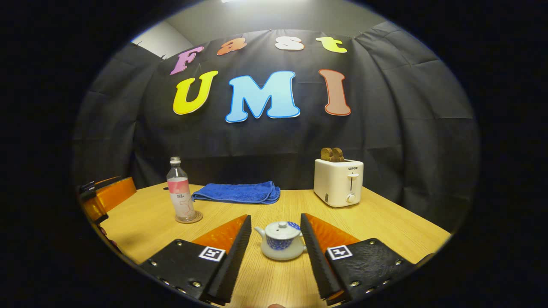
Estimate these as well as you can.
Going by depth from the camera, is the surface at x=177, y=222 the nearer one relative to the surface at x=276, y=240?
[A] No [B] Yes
[A]
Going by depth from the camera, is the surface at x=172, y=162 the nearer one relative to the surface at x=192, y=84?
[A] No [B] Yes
[B]
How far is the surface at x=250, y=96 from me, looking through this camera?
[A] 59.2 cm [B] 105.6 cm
[A]
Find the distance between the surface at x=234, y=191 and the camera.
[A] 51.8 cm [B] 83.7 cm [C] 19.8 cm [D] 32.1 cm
[A]
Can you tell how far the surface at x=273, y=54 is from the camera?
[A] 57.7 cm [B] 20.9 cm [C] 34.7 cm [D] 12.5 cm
[A]
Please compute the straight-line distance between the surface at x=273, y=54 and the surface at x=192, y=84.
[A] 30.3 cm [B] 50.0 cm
[B]
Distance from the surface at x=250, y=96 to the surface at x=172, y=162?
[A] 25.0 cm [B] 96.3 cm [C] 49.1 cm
[C]
